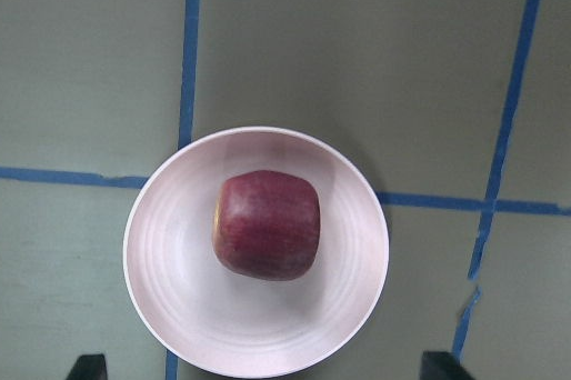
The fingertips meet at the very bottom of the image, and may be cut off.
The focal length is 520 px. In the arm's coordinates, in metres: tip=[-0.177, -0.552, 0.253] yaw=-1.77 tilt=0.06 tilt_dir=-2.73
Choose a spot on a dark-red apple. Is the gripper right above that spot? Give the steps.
Dark-red apple: pixel (266, 222)
Going straight down, the gripper lands at: (240, 234)
Offset right in the picture ≈ 0.016 m
Offset up in the picture ≈ 0.007 m
Picture right, in the arm's axes = (cos(yaw), sin(yaw)) = (cos(-1.77), sin(-1.77)) = (-0.198, -0.980)
Picture up, in the arm's axes = (-sin(yaw), cos(yaw)) = (0.980, -0.198)
Move = offset right × picture right + offset up × picture up = 0.016 × (-0.198, -0.980) + 0.007 × (0.980, -0.198) = (0.004, -0.017) m
Goal = tip + move = (-0.177, -0.552) + (0.004, -0.017) = (-0.173, -0.569) m
Length of the move = √(0.004² + (-0.017)²) = 0.017 m
Lined up (within 0.02 m)? 0.017 < 0.02, so yes
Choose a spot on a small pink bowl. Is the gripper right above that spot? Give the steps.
Small pink bowl: pixel (236, 326)
Going straight down, the gripper lands at: (240, 234)
Offset right in the picture ≈ -0.002 m
Offset up in the picture ≈ -0.095 m
Picture right, in the arm's axes = (cos(yaw), sin(yaw)) = (cos(-1.77), sin(-1.77)) = (-0.198, -0.980)
Picture up, in the arm's axes = (-sin(yaw), cos(yaw)) = (0.980, -0.198)
Move = offset right × picture right + offset up × picture up = -0.002 × (-0.198, -0.980) + (-0.095) × (0.980, -0.198) = (-0.093, 0.021) m
Goal = tip + move = (-0.177, -0.552) + (-0.093, 0.021) = (-0.270, -0.531) m
Length of the move = √((-0.093)² + 0.021²) = 0.095 m
Lined up (within 0.02 m)? 0.095 ≥ 0.02, so no
